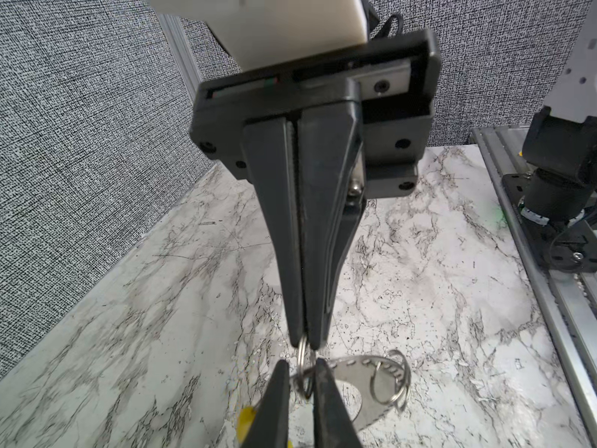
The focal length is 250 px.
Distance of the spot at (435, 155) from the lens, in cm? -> ~56.5 centimetres
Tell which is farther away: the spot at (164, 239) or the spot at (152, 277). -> The spot at (164, 239)
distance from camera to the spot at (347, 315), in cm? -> ~33.0 centimetres
